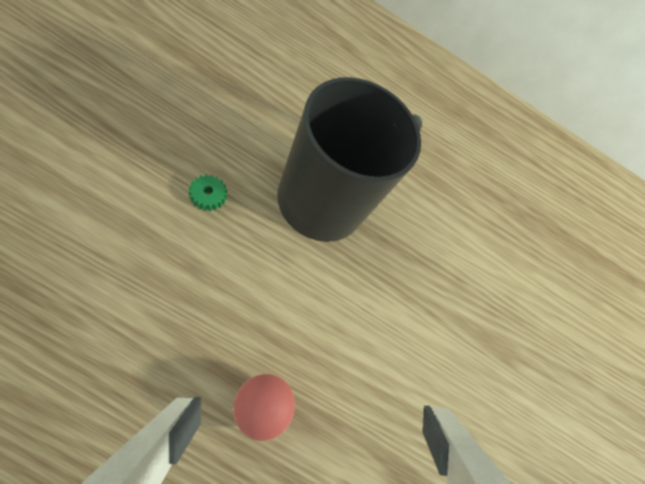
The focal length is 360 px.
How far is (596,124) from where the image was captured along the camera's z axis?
0.672 meters

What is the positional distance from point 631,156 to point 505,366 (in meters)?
0.628

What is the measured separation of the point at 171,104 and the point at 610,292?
1.582 feet

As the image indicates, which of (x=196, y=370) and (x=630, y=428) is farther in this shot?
(x=630, y=428)

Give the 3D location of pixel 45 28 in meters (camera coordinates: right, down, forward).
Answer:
(-0.242, -0.187, 0.316)

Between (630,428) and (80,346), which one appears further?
(630,428)

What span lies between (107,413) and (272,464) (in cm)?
11.1

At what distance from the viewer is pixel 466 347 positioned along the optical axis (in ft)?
1.033

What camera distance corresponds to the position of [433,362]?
30.1cm

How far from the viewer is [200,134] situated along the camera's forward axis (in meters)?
0.319

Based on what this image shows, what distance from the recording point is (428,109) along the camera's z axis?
414mm

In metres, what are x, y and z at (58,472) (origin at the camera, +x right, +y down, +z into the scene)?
(-0.154, 0.135, 0.211)

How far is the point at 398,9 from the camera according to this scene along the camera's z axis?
2.216 feet

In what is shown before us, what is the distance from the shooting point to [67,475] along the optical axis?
21.2 centimetres

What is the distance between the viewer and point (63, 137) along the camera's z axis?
0.934 ft

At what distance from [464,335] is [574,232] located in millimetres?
204

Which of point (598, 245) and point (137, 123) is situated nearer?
point (137, 123)

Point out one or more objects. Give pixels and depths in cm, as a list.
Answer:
- mug [356,143]: 30.8 cm
- ball [263,406]: 21.8 cm
- gear [204,198]: 28.9 cm
